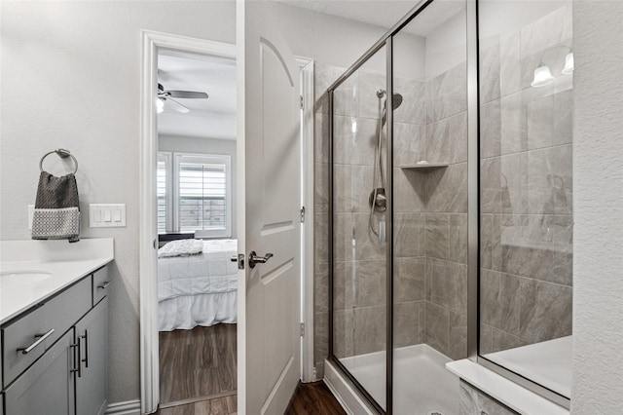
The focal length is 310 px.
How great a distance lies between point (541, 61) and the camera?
1.06 metres

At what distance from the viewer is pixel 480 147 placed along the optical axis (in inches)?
40.3

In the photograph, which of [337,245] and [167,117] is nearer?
[337,245]

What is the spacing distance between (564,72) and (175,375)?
101 inches

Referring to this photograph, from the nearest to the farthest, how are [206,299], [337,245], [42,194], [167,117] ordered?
[42,194] < [337,245] < [206,299] < [167,117]

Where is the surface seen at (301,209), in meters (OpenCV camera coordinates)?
(-0.07, 0.02, 2.03)

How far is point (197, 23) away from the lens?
72.3 inches

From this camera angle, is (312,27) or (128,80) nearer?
(128,80)

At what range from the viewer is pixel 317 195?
2.08m

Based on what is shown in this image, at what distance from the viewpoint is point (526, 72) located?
1.10 metres

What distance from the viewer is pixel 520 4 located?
116cm

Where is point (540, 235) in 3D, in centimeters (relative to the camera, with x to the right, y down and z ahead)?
(74, 9, 102)

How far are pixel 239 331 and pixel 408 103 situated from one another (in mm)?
1268

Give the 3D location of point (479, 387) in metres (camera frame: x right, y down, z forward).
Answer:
(0.43, 0.46, 0.81)

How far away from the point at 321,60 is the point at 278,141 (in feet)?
2.95

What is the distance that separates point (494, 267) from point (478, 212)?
20 centimetres

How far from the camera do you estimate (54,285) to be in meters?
1.11

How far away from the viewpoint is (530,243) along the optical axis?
3.47 feet

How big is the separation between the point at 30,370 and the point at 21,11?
1.72m

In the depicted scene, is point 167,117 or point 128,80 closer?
point 128,80

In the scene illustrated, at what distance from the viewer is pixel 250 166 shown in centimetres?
120

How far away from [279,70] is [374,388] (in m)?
1.67

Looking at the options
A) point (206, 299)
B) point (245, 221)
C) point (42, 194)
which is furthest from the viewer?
point (206, 299)
